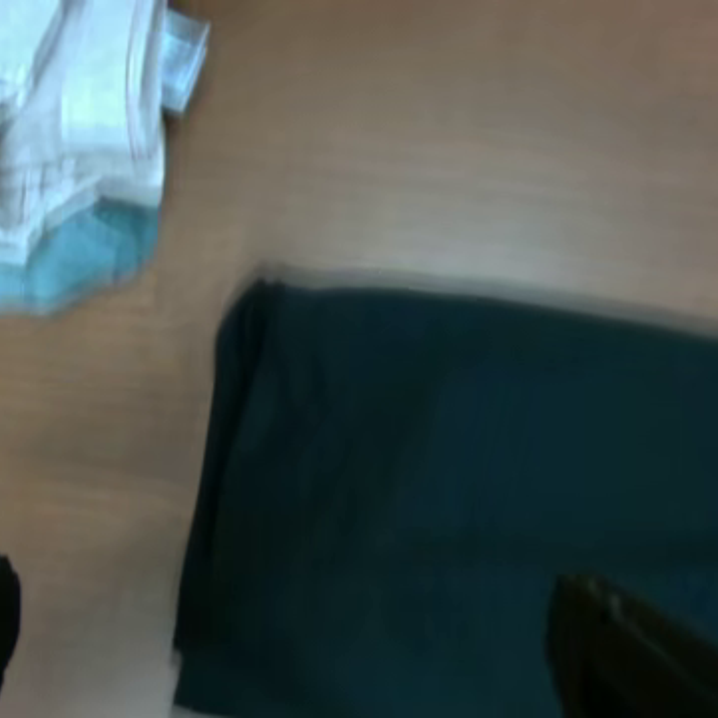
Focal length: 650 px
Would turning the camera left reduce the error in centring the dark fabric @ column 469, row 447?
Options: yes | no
no
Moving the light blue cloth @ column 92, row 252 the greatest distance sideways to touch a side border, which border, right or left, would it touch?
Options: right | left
right
